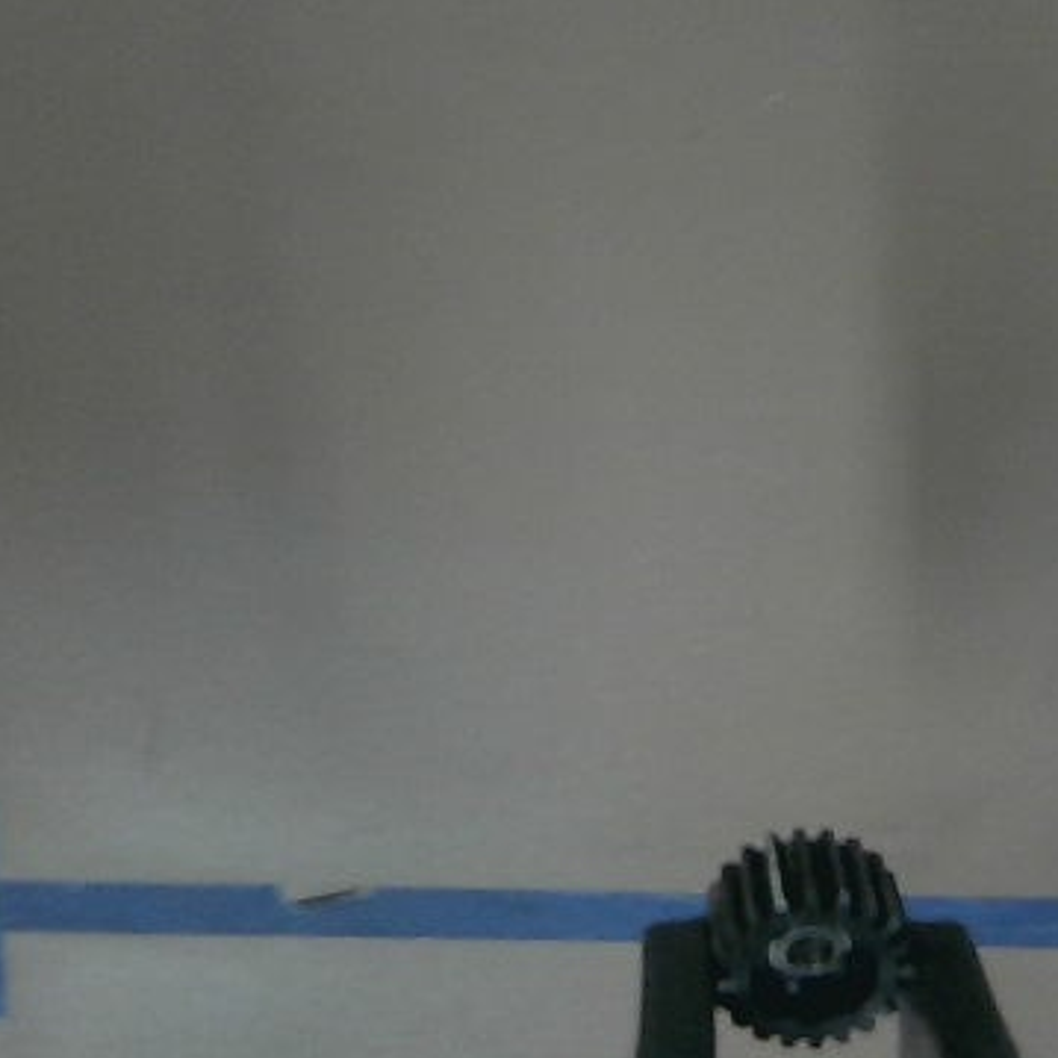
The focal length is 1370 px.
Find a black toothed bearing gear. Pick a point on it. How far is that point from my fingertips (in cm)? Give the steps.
Where the fingertips would meet: at (805, 1009), depth ≈ 16.0 cm
Black toothed bearing gear: at (806, 912), depth ≈ 14.0 cm
Ahead = object depth - fingertip depth = 14.0 - 16.0 = -2.0 cm
Right of the fingertips ≈ -0.1 cm
Down from the fingertips ≈ -1.7 cm
Total distance = sqrt(ahead^2 + right^2 + down^2) = sqrt((-2.0)^2 + (-0.1)^2 + (-1.7)^2) = 2.6 cm
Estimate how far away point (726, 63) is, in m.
0.214
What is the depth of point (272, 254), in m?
0.219
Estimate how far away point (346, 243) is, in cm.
21.9
